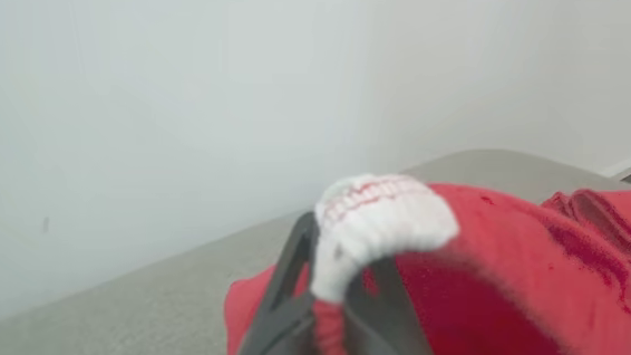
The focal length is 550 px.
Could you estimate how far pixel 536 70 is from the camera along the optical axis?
0.914m

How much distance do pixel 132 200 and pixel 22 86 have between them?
0.491 feet

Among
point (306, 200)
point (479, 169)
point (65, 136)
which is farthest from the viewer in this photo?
point (306, 200)

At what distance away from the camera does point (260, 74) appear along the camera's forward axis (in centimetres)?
61.6

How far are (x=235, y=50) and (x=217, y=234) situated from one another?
21.0 cm

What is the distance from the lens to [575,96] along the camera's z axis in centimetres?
100.3

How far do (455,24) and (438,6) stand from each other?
44 millimetres

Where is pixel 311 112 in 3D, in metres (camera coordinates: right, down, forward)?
(-0.003, -0.080, 0.669)

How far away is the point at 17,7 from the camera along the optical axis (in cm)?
46.5

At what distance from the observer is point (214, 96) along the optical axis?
1.936 ft

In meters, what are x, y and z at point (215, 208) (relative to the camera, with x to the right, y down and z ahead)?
(-0.114, 0.035, 0.624)

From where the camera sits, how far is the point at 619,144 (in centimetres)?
115.1

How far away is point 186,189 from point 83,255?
0.126 meters

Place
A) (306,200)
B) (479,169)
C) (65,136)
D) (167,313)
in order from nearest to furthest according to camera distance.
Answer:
(167,313), (65,136), (479,169), (306,200)

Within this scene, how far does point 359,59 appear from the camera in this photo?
69.1 centimetres

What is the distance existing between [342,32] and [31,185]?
1.266 ft

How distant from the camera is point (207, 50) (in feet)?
1.880

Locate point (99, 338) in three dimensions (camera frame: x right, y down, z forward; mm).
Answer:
(-134, 101, 332)

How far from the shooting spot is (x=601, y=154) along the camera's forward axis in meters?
1.118

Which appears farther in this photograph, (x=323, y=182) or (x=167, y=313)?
(x=323, y=182)

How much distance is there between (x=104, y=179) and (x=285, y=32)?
0.838 ft

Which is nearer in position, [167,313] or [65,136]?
[167,313]
